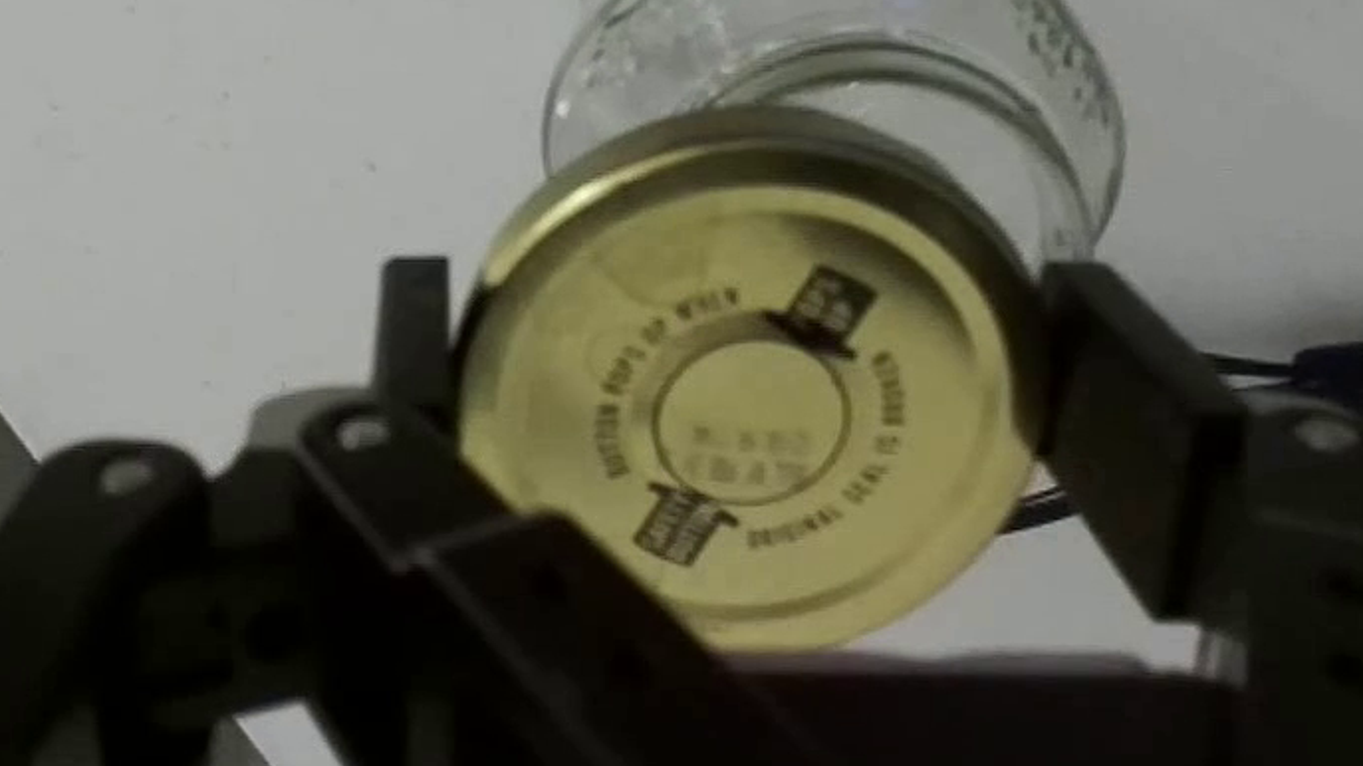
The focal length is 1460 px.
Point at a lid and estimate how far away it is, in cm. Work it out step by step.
Location: (754, 308)
Edges: (529, 201), (1000, 525)
Span in pixels = sqrt((1000 - 529)^2 + (525 - 201)^2) = 572 px
True span ≈ 6.5 cm
Distance = focal length * true span / span in pixels = 1460 * 6.5 / 572 = 16.6 cm
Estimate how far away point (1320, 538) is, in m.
0.101
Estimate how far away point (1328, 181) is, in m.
0.351
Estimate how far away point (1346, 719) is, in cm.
8.1
